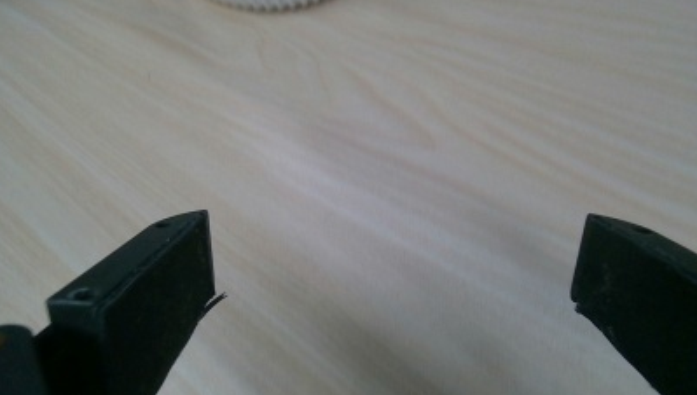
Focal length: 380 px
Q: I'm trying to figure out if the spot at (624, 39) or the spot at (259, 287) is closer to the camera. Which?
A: spot at (259, 287)
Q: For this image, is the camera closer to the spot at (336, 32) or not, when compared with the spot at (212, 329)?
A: no
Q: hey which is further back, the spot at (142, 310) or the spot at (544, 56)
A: spot at (544, 56)
